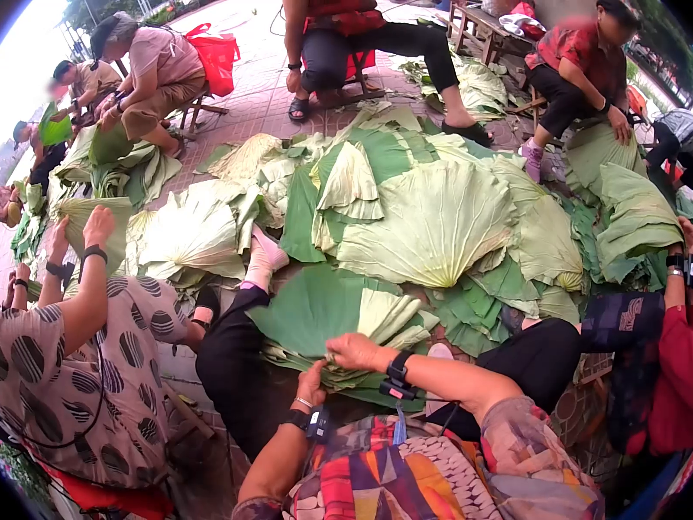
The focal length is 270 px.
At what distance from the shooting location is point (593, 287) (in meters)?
0.598

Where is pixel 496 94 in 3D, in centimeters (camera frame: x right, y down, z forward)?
(84.4, -92.4, 109.8)

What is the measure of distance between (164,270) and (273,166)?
0.545 m

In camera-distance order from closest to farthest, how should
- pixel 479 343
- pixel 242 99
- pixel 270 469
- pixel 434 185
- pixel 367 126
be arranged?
pixel 270 469, pixel 479 343, pixel 434 185, pixel 367 126, pixel 242 99

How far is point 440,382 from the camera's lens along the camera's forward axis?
357 mm

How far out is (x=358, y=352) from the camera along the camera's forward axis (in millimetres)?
459

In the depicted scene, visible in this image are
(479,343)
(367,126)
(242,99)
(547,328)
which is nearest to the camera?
(547,328)

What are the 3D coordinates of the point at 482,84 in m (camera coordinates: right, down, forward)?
(0.778, -0.999, 1.121)

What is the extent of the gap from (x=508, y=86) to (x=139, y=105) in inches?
82.02

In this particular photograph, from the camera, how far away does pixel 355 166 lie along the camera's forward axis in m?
0.794

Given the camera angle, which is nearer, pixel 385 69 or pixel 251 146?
pixel 251 146

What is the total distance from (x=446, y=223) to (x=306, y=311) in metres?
0.451

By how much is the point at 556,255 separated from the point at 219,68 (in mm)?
1635

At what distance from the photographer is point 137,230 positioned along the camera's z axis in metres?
0.931

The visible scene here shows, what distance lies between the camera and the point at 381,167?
31.97 inches

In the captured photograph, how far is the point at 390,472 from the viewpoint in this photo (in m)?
0.232

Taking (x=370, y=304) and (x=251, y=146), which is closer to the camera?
(x=370, y=304)

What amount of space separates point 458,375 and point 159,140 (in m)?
1.421

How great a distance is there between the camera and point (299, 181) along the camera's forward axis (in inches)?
34.44

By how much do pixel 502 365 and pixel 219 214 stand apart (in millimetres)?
849

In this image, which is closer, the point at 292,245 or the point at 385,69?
the point at 292,245

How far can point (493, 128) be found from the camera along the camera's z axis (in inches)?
39.31

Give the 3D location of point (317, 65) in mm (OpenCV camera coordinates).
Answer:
(-98, -666, 730)
